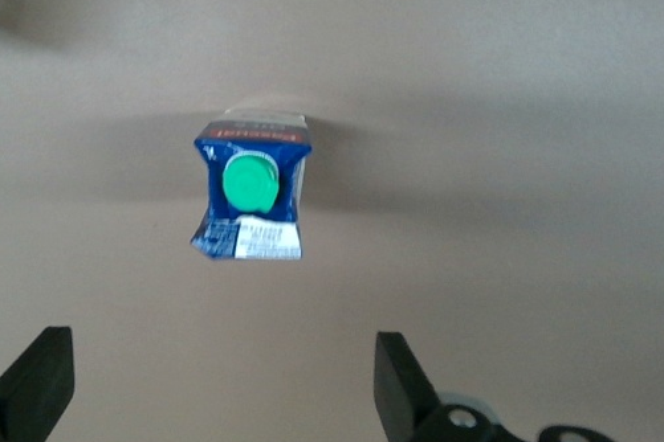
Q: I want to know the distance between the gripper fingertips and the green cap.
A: 0.141 m, roughly.
